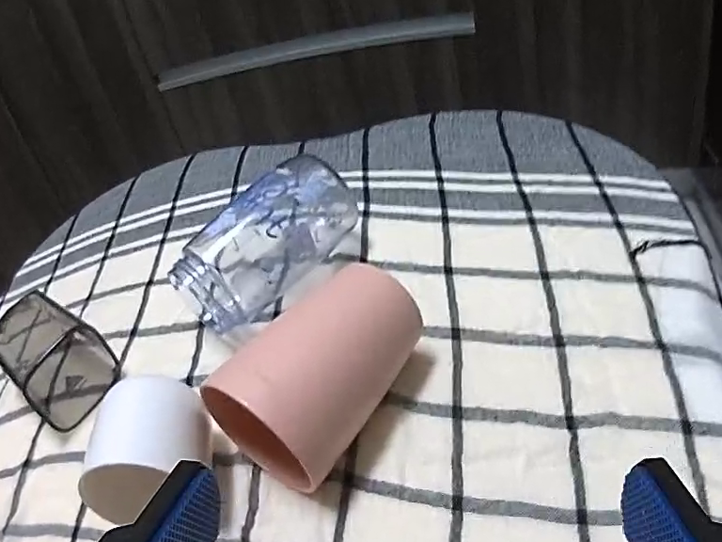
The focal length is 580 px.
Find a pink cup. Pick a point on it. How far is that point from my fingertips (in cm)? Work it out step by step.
Where the fingertips would meet: pixel (421, 471), depth ~ 12.9 cm
Pink cup: pixel (294, 396), depth ~ 25.1 cm
Ahead = object depth - fingertip depth = 25.1 - 12.9 = 12.2 cm
Right of the fingertips ~ -5.5 cm
Down from the fingertips ~ 0.1 cm
Total distance = sqrt(ahead**2 + right**2 + down**2) = sqrt(12.2**2 + (-5.5)**2 + 0.1**2) = 13.4 cm
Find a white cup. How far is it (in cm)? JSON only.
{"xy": [153, 422], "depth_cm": 25.7}
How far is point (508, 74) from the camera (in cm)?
94.5
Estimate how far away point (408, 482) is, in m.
0.283
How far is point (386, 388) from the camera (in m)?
0.298
